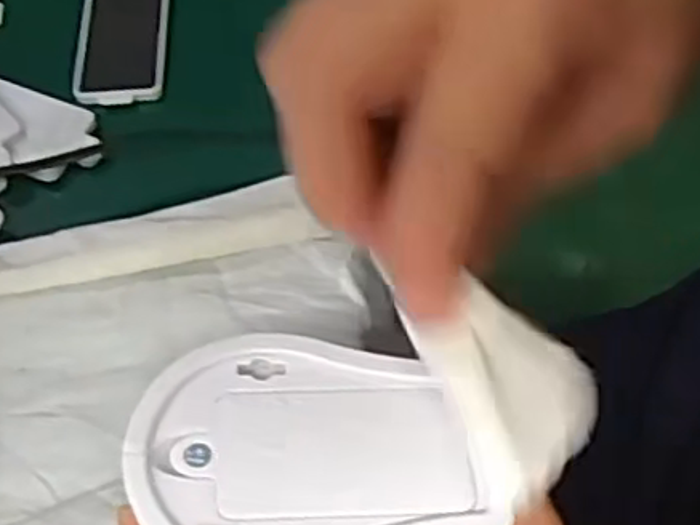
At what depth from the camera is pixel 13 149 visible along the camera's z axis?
1.109ft

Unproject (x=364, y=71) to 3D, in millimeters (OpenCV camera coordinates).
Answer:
(3, -39, 203)

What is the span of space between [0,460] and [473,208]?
0.168 metres

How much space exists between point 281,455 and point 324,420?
14 millimetres

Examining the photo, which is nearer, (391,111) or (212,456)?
(391,111)

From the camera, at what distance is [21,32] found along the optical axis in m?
0.387

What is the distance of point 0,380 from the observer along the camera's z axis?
29.9 cm

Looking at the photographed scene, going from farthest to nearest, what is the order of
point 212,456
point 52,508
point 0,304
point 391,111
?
point 0,304
point 52,508
point 212,456
point 391,111

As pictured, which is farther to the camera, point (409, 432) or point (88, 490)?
point (88, 490)

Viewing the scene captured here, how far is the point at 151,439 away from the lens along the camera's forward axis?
0.750 ft

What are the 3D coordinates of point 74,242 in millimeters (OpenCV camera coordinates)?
(-88, -6, 311)

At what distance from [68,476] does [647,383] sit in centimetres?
25.4

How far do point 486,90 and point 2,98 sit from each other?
0.217 m

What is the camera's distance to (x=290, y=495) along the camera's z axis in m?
0.227

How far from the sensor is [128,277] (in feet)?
1.018

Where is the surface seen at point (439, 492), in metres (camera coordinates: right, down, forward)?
(0.021, 0.054, 0.229)

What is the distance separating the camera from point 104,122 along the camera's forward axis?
1.165 ft

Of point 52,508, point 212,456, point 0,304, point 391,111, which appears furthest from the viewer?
point 0,304

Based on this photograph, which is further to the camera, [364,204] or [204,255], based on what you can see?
[204,255]

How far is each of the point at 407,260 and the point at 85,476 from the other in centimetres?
12.8

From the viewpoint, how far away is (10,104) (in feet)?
1.144

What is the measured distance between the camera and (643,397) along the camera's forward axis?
41.9cm

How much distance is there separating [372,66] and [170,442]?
0.327 feet
